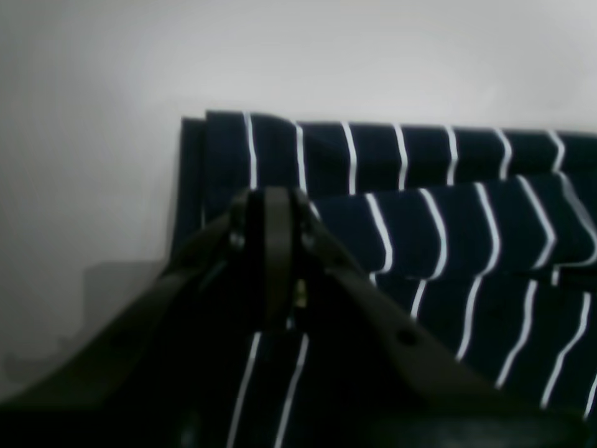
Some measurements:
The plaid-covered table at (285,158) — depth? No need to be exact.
I can't spot any plaid-covered table.
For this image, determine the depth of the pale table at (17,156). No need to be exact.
It's roughly 19 centimetres from the lens.
